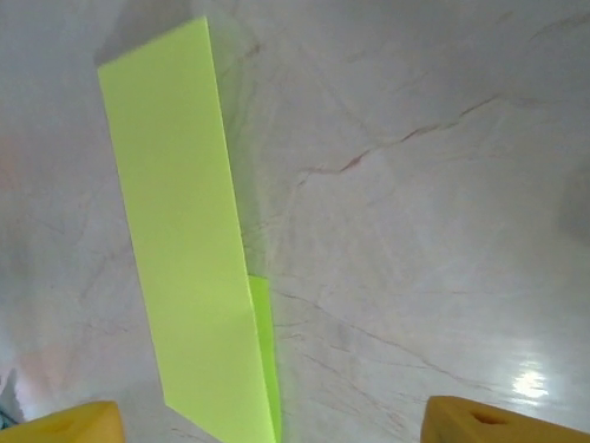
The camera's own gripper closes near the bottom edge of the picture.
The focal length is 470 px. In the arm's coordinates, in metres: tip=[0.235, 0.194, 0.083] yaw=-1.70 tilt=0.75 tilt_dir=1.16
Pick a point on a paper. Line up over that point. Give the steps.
Paper: at (212, 343)
Where the gripper would land: (425, 313)
Error right in the picture ≈ -0.105 m
Error up in the picture ≈ -0.046 m
Picture right, in the arm's axes = (cos(yaw), sin(yaw)) = (cos(-1.70), sin(-1.70)) = (-0.129, -0.992)
Picture up, in the arm's axes = (-sin(yaw), cos(yaw)) = (0.992, -0.129)
Move = error right * picture right + error up * picture up = -0.105 * (-0.129, -0.992) + (-0.046) * (0.992, -0.129) = (-0.032, 0.110) m
Goal = tip + move = (0.235, 0.194) + (-0.032, 0.110) = (0.203, 0.304) m
Distance to move = sqrt((-0.032)^2 + 0.110^2) = 0.115 m
Lined up already (within 0.02 m)? 0.115 >= 0.02, so no
